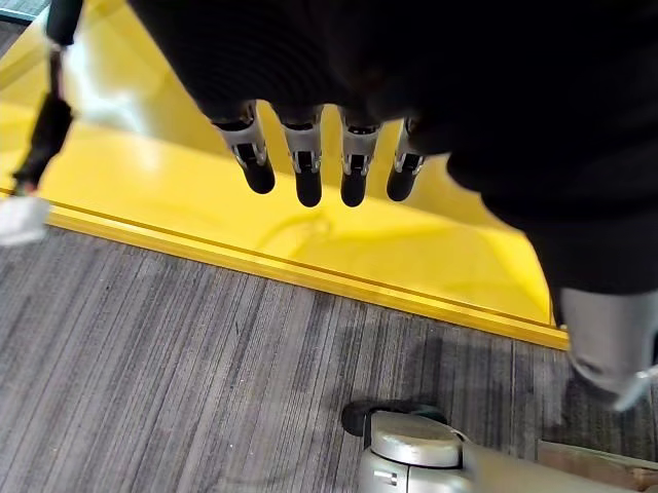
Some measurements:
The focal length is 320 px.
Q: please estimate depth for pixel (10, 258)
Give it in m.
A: ~0.559 metres
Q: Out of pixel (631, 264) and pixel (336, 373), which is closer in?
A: Pixel (631, 264)
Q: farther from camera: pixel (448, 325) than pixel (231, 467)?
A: Yep
